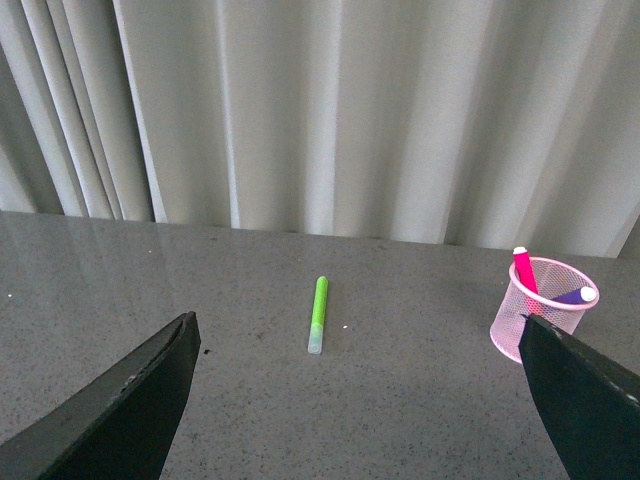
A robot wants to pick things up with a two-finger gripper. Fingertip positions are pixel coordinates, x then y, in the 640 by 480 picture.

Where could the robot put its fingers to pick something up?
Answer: [[305, 310], [333, 313]]

